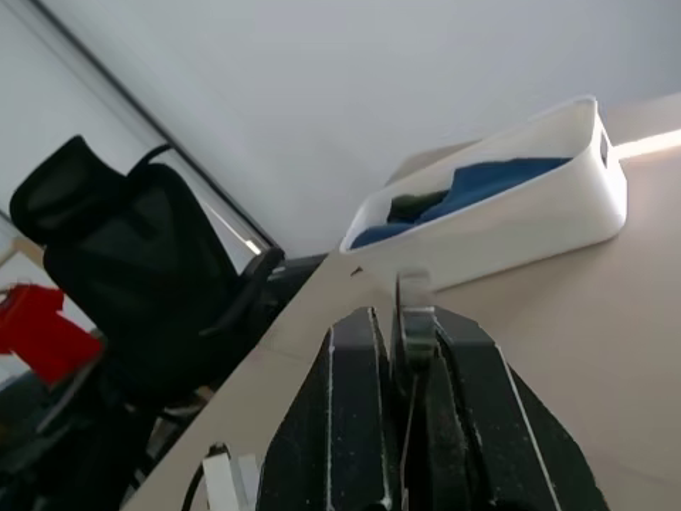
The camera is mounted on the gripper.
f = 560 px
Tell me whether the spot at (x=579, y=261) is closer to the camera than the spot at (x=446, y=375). No.
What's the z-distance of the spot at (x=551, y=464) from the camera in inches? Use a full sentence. From where the picture was taken, the spot at (x=551, y=464) is about 2.4 inches away.
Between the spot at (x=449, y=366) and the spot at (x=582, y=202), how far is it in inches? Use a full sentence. The actual distance between the spot at (x=582, y=202) and the spot at (x=449, y=366) is close to 16.1 inches.
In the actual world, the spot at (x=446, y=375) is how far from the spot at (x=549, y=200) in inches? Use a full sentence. The real-world distance between the spot at (x=446, y=375) and the spot at (x=549, y=200) is approximately 16.1 inches.
